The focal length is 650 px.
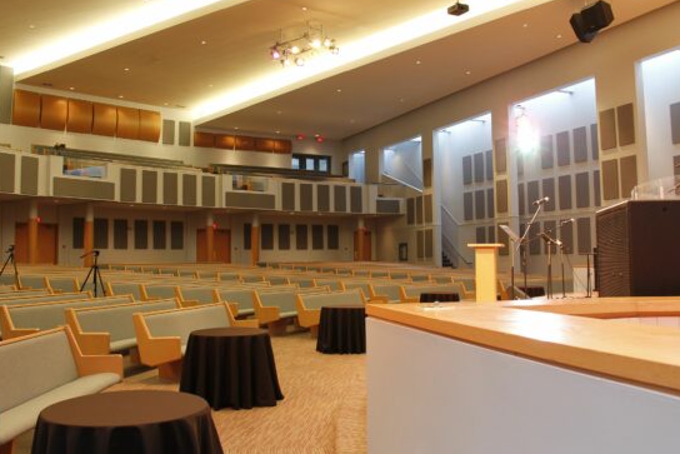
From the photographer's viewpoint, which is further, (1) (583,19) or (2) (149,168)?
(2) (149,168)

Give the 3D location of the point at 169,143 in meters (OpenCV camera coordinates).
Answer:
(-6.04, -2.96, 22.84)

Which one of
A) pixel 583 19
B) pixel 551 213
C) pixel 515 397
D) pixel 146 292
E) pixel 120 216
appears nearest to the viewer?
pixel 515 397

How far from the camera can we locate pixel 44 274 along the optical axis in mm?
11733

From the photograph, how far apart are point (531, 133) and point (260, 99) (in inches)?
319

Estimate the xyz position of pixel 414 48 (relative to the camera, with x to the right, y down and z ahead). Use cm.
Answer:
(176, -423, 1531)

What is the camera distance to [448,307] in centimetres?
200

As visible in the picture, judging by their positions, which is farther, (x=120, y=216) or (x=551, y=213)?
(x=120, y=216)

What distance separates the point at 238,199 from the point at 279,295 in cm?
1337

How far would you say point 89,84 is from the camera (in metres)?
19.0

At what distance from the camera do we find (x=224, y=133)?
965 inches

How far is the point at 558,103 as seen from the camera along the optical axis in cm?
1806

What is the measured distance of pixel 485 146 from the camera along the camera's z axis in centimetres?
2113

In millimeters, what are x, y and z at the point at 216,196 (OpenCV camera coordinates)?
(-4006, -978, 21064)

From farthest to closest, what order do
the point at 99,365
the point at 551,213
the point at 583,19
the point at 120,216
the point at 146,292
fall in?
1. the point at 120,216
2. the point at 551,213
3. the point at 583,19
4. the point at 146,292
5. the point at 99,365

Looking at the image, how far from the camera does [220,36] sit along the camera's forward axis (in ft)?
50.1

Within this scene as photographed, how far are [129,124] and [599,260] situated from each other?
19.9 metres

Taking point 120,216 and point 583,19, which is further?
point 120,216

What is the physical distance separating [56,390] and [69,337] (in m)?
0.44

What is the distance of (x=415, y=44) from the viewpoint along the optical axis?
15.2 metres

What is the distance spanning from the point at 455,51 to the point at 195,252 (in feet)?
37.9

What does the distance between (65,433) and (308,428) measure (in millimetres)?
2054

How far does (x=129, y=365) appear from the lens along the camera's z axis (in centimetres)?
601
